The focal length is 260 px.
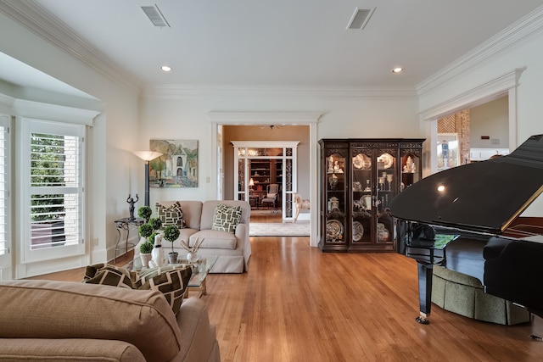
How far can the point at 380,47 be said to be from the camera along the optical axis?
336 cm

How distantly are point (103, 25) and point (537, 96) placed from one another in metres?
4.83

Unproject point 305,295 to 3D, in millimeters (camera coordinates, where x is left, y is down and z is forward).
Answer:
(-384, 1311, 2951)

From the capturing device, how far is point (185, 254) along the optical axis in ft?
10.6

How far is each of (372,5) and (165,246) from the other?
3753 mm

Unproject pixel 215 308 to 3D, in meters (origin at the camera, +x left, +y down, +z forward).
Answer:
(0.57, 1.31, 2.65)

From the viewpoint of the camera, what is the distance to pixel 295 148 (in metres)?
8.23

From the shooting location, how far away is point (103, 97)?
153 inches

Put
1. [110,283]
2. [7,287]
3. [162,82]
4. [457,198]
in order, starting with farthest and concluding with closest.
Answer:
[162,82]
[457,198]
[110,283]
[7,287]

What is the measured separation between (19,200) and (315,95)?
475 cm

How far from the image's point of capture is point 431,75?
4.29 meters

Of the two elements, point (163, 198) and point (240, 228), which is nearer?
point (240, 228)

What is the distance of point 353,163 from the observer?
15.5ft

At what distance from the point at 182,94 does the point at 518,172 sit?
4.85 m

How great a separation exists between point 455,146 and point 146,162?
273 inches

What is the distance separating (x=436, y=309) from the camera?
106 inches

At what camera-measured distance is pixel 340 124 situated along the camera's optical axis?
5020mm

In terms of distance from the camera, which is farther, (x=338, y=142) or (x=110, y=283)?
(x=338, y=142)

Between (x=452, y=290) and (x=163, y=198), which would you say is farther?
(x=163, y=198)

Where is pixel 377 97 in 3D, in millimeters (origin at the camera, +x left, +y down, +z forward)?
(-2055, -1621, 4977)

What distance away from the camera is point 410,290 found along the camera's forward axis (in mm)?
3096

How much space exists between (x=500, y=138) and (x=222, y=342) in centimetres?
810

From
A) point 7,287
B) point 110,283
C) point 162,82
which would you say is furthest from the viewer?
point 162,82
